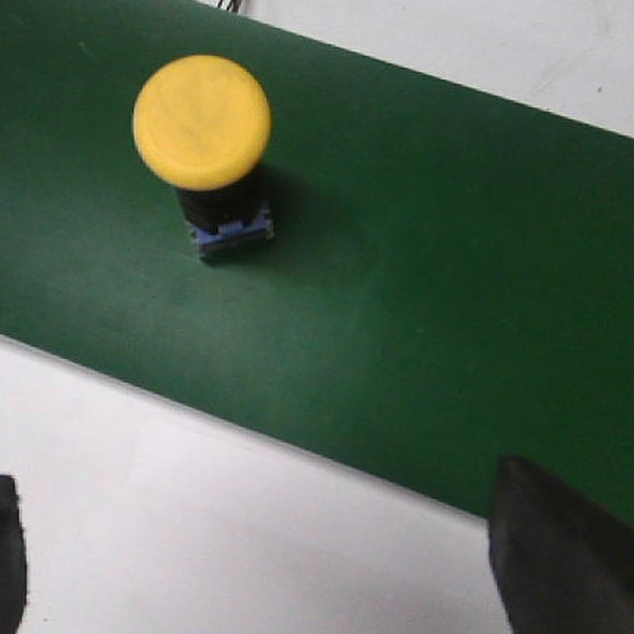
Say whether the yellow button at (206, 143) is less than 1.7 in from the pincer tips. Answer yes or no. No.
